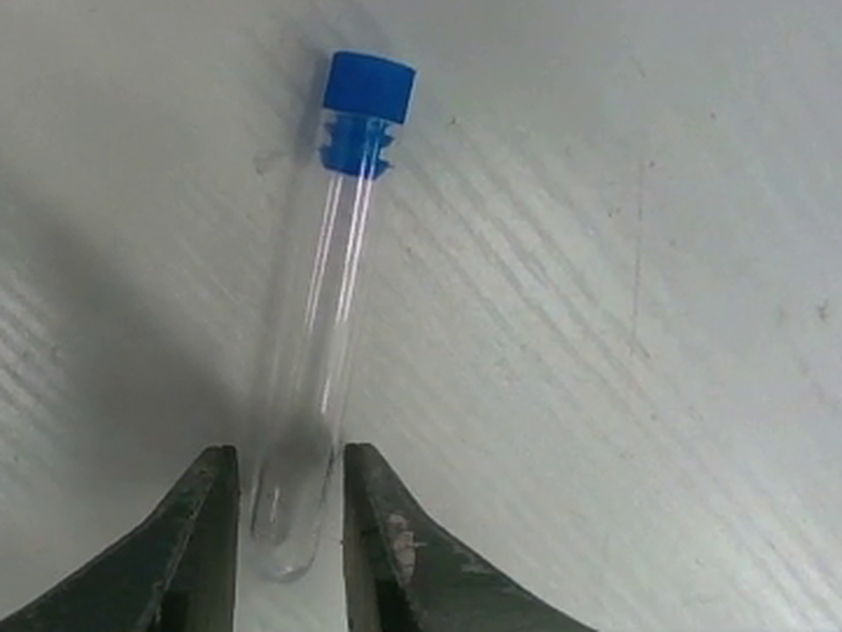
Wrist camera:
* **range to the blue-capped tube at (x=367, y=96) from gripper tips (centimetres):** 6
